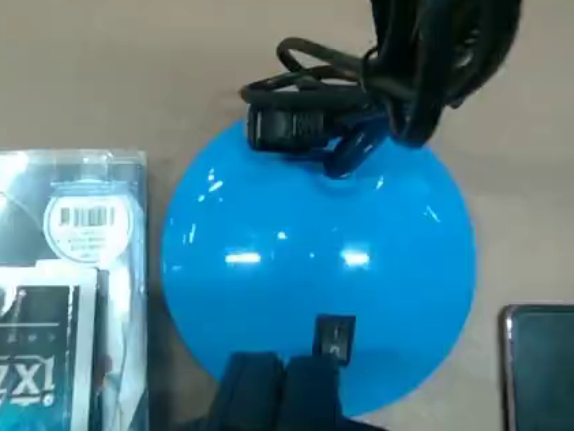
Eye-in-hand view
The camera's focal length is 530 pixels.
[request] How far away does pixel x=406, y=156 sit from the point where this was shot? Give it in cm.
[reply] It's about 23.6 centimeters away.
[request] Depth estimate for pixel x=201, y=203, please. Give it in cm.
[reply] 22.4 centimeters.
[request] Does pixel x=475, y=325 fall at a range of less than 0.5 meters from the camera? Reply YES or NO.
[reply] YES
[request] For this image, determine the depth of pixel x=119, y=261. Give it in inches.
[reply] Around 8.5 inches.
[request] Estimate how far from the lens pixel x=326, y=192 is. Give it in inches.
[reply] Maybe 9.0 inches.
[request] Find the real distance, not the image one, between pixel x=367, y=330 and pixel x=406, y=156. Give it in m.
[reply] approx 0.080 meters
